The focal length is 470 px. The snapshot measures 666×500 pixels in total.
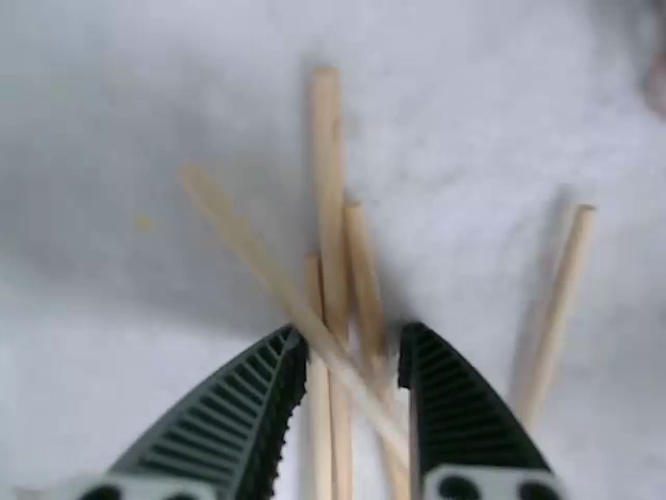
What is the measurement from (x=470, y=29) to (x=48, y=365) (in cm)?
14.7

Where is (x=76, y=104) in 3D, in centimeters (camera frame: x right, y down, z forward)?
(-6.0, -3.4, 11.1)

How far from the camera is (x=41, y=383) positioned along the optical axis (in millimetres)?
145

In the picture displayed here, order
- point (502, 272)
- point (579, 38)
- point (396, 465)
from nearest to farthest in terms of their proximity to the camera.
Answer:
1. point (579, 38)
2. point (502, 272)
3. point (396, 465)

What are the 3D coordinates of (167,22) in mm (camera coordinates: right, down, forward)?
(-37, -50, 104)

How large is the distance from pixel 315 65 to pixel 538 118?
0.054 meters

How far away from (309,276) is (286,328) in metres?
0.016

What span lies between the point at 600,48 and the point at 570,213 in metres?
0.039

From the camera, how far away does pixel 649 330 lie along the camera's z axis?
0.133m

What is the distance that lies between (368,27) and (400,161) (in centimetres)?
3.1

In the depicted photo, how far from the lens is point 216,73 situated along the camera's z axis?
108mm

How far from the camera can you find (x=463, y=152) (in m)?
0.115

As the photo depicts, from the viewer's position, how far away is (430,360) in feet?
0.368

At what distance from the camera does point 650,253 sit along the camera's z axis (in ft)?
0.407

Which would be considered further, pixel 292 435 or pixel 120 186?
pixel 292 435

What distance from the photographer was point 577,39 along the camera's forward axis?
104 mm

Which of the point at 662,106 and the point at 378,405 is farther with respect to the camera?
the point at 378,405

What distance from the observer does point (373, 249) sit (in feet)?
0.414

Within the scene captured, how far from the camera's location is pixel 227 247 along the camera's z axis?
0.412 feet

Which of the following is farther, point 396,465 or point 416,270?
point 396,465

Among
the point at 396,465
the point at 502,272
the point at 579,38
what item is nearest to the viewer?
the point at 579,38

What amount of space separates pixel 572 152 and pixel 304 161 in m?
0.065

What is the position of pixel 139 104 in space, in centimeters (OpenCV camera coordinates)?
(-4.6, -3.4, 11.1)
